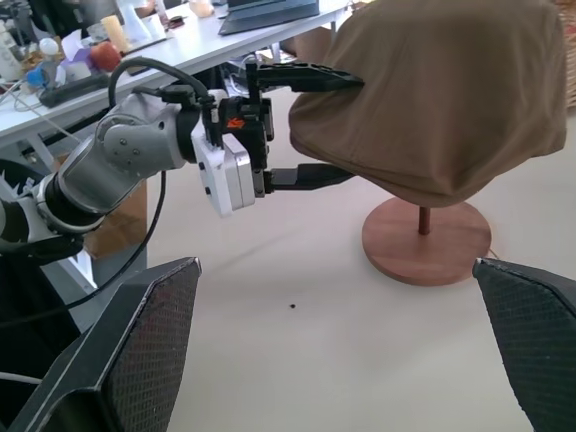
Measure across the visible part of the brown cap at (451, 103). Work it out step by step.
Real size ≈ 21.1 cm
Opposite edges: (294, 103), (566, 103)
Size in the image = 566 - 294 = 272 px
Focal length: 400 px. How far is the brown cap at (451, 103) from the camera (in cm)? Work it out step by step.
Distance from the camera = focal length × real size / size in the image = 400 × 21.1 / 272 = 31.0 cm
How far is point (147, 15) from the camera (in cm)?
128.9
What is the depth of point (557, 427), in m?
0.07
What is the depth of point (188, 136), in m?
0.33
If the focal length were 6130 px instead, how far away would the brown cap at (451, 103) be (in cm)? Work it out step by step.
Distance from the camera = focal length × real size / size in the image = 6130 × 21.1 / 272 = 475.5 cm
